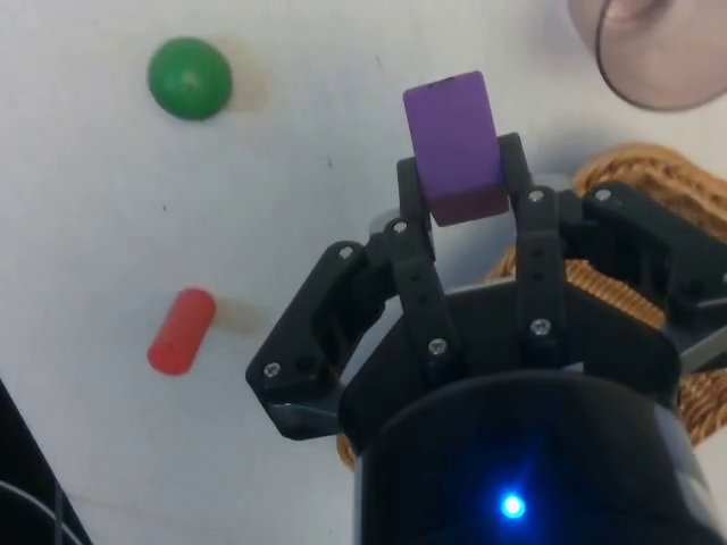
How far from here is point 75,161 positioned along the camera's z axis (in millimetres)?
436

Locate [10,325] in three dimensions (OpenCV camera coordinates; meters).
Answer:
(-0.265, 0.030, 0.520)

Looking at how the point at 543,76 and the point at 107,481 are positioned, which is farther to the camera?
the point at 107,481

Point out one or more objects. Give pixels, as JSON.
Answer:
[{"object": "purple block", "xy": [458, 147]}]

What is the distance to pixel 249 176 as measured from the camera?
0.435 metres

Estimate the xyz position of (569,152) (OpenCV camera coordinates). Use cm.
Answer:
(12.1, -7.8, 41.2)

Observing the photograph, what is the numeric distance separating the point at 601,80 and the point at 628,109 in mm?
25

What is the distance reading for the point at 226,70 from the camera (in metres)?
0.381

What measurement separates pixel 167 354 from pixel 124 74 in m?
0.172

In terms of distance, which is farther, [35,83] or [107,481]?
[107,481]

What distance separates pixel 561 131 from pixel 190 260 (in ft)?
0.837

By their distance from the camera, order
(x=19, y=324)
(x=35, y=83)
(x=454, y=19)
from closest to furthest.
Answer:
(x=454, y=19), (x=35, y=83), (x=19, y=324)

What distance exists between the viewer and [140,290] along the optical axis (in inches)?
19.37

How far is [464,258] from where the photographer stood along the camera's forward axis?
0.460 metres

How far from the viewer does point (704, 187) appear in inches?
14.21

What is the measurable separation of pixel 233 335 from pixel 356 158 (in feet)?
0.564

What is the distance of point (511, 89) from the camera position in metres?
0.392

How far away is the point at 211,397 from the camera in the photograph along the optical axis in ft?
1.805
